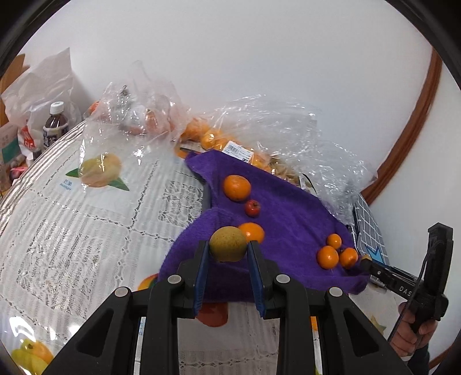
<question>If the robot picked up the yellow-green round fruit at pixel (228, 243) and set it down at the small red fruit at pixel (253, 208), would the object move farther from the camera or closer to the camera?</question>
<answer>farther</answer>
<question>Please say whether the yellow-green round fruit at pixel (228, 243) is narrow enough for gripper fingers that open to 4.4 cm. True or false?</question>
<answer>true</answer>
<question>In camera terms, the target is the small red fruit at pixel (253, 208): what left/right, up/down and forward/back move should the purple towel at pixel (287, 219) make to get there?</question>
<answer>left by 7 cm; up by 2 cm; back by 6 cm</answer>
